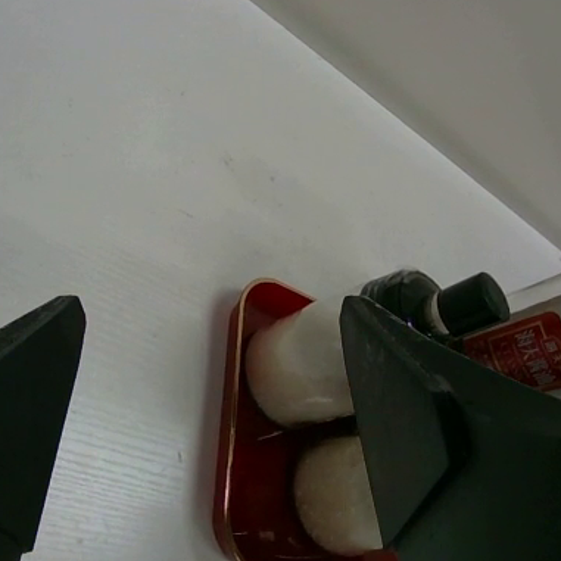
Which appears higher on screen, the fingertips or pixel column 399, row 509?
In the 2D image, the fingertips appear higher than pixel column 399, row 509.
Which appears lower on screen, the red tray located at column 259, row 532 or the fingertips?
The red tray located at column 259, row 532 is lower in the photo.
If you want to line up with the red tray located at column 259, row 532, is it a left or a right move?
For the red tray located at column 259, row 532, it's right.
